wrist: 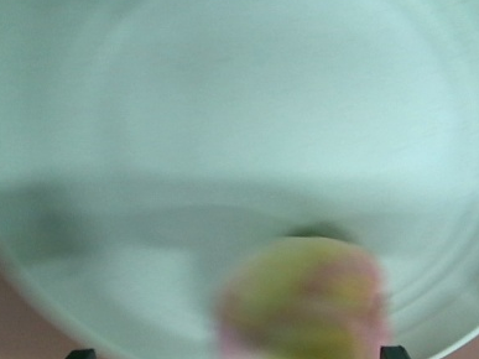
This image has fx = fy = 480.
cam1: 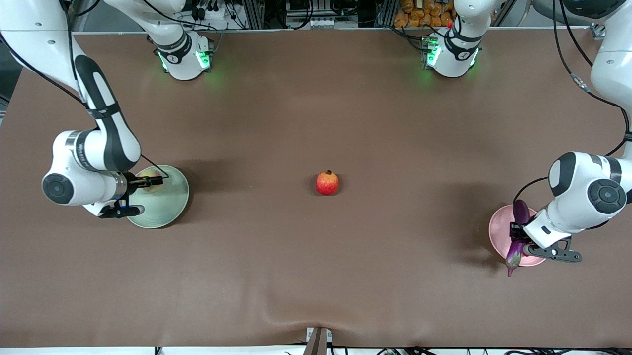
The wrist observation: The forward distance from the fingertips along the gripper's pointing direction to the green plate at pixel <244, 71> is 2 centimetres.
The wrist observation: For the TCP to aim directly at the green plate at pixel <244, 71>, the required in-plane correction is 0 centimetres right and 10 centimetres up.
